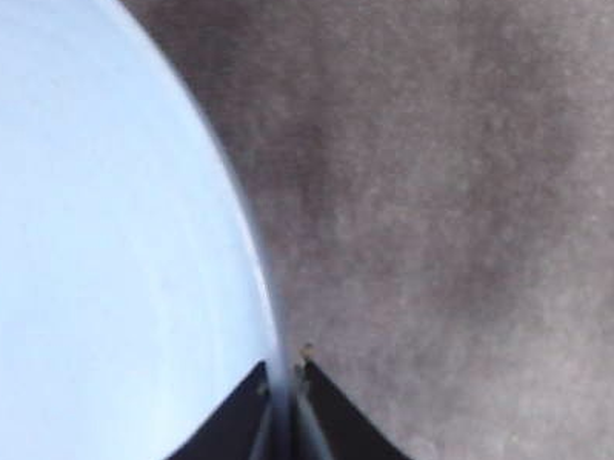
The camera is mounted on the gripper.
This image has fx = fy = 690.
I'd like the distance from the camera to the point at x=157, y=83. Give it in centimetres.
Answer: 14.0 centimetres
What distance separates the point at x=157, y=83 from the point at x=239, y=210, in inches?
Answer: 1.4 inches
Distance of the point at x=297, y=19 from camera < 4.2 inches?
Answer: nope
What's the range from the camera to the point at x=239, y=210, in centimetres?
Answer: 12.2 centimetres
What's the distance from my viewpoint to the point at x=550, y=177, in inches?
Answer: 8.4 inches
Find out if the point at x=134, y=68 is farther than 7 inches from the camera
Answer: nope
